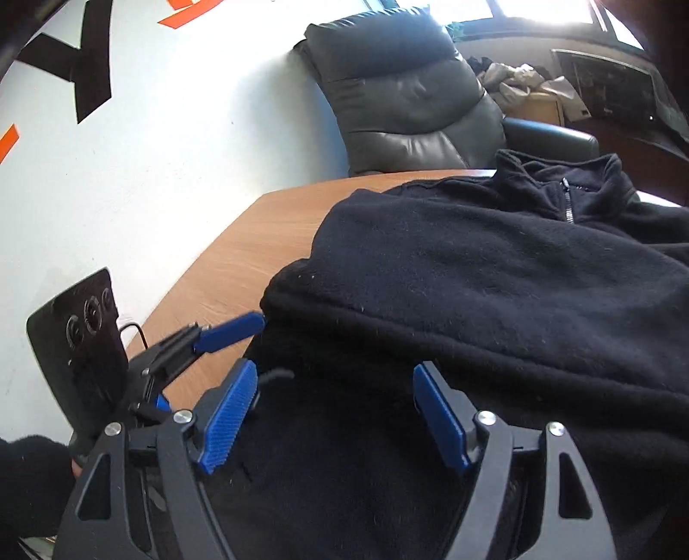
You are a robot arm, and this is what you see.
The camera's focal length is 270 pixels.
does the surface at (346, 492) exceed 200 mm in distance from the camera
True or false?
false

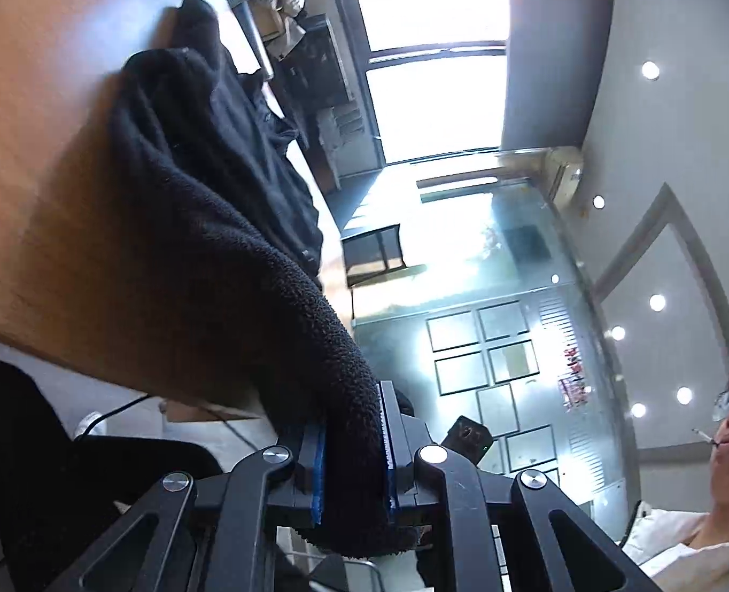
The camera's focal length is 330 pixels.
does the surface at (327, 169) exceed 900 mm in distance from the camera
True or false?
true

